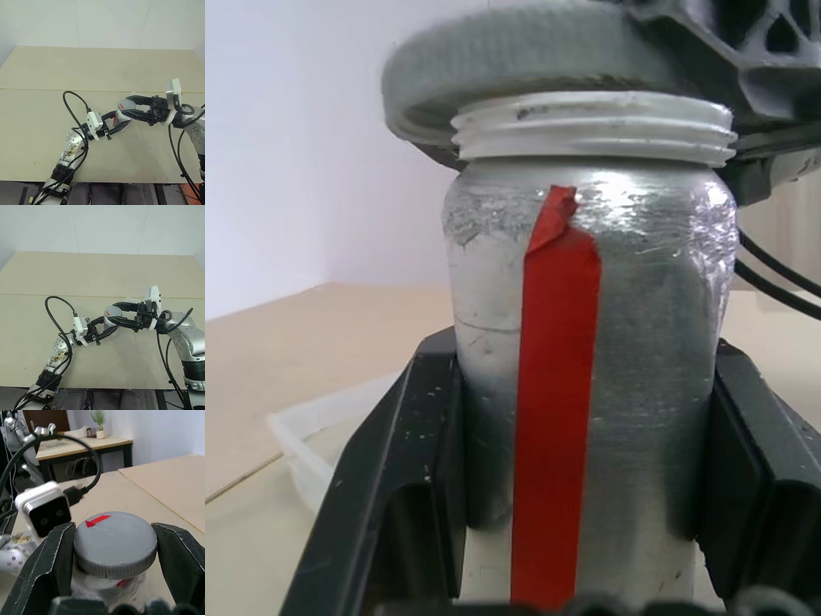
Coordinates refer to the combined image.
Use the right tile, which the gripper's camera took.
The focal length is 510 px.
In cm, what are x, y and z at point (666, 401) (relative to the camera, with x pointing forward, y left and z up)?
(6.6, -2.0, -1.2)

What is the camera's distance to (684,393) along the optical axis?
0.219 ft

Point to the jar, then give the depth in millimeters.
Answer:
(592, 372), 63 millimeters

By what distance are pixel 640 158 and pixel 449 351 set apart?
0.128 feet

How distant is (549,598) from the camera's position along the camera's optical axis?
7.3 cm

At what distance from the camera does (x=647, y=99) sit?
57mm

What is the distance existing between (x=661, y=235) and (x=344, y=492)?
49 mm

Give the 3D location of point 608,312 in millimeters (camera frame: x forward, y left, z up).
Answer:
(61, -12, -1)

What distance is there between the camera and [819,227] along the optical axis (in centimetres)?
86.6

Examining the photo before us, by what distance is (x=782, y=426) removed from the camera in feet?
0.21

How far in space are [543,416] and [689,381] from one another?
0.02 meters

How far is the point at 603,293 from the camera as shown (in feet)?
0.20

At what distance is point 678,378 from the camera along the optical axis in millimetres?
66

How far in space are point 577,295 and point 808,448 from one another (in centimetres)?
3.4

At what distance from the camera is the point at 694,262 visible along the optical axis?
0.204ft
